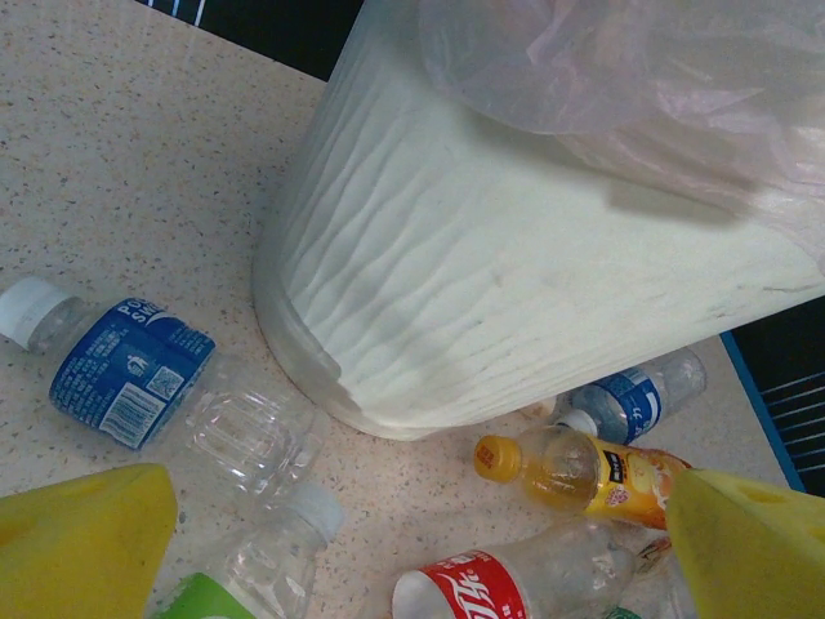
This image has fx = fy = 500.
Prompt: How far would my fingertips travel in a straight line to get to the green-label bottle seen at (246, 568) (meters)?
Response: 0.158 meters

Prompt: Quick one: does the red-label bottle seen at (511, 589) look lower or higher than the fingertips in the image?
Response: Lower

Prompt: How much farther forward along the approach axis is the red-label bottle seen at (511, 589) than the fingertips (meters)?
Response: 0.104 meters

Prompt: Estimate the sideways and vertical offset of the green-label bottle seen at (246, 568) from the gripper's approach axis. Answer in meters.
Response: Left by 0.073 meters and down by 0.122 meters

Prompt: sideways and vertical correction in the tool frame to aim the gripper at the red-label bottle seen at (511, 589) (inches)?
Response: Right by 2.0 inches and down by 7.3 inches

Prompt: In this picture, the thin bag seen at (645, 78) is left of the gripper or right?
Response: Right

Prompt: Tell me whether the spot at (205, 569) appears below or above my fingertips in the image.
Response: Below

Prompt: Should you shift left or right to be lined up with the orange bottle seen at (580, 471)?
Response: Right

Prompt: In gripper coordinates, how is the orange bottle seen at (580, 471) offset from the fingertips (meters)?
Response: Right by 0.113 meters, down by 0.188 meters and forward by 0.195 meters

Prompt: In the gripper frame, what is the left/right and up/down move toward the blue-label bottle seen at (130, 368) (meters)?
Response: Left by 0.128 meters and down by 0.050 meters

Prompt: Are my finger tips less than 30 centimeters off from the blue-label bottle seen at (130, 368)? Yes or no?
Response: Yes

